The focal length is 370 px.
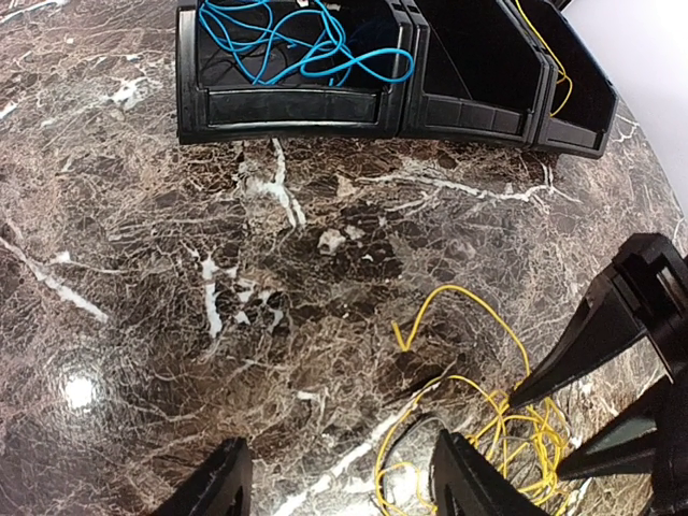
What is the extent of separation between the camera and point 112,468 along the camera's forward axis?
0.130 m

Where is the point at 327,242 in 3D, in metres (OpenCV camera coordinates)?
(-0.004, -0.009, 0.199)

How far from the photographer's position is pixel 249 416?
15.9 cm

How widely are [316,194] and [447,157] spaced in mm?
107

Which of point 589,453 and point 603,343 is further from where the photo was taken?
point 589,453

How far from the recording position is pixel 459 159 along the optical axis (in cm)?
25.3

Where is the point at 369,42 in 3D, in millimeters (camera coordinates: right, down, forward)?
(21, -129, 194)

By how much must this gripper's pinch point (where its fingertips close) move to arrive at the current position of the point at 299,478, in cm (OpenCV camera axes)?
(-1.9, 5.1, 6.3)

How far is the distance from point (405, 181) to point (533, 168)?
0.459ft

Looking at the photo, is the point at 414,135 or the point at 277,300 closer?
the point at 277,300

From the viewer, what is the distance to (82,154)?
0.561 ft

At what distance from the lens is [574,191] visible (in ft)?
0.965

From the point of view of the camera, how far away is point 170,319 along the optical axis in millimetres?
162

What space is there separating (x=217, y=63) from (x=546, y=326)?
0.290 m

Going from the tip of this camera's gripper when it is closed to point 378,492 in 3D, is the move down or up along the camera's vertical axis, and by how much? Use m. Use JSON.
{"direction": "down", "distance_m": 0.066}

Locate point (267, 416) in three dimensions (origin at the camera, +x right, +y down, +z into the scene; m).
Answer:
(-0.032, 0.074, 0.161)

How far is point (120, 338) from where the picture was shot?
0.151 m

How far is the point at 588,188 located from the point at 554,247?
0.113 meters

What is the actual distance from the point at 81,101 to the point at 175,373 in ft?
0.579

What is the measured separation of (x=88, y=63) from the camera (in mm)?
189

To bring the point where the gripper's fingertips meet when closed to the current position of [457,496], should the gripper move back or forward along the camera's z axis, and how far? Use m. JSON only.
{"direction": "back", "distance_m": 0.031}

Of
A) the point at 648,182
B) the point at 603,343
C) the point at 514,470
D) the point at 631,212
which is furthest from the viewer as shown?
the point at 648,182

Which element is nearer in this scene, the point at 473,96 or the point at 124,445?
the point at 124,445

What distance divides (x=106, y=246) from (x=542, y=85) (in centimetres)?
29.3

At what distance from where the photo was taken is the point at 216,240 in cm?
18.1

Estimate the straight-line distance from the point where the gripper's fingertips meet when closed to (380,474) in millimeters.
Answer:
95

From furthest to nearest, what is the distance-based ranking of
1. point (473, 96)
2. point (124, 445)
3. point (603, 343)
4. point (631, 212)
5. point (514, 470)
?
point (631, 212)
point (473, 96)
point (514, 470)
point (124, 445)
point (603, 343)
